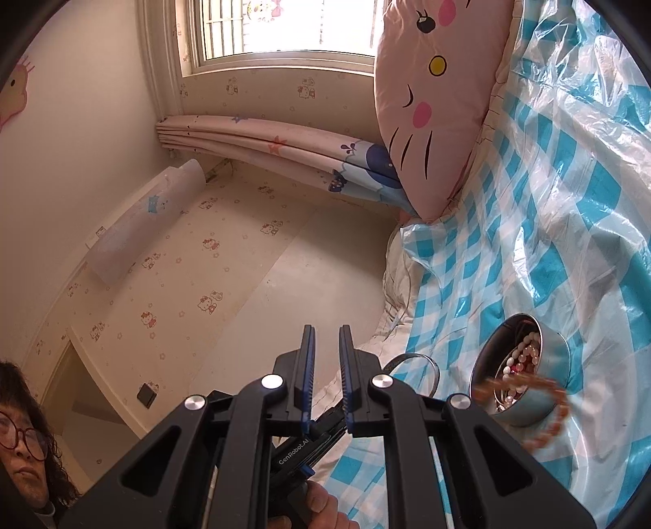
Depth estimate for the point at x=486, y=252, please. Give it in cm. The camera is 42.7 cm from the point at x=486, y=252.
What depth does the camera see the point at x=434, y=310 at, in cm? That's 58.7 cm.
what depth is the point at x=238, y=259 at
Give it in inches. Estimated at 47.0 in.
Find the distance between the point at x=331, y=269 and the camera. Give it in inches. Roughly 46.4 in.
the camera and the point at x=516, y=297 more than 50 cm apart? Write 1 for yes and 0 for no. 0
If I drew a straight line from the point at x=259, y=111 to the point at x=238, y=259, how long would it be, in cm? That's roughly 85.6 cm.
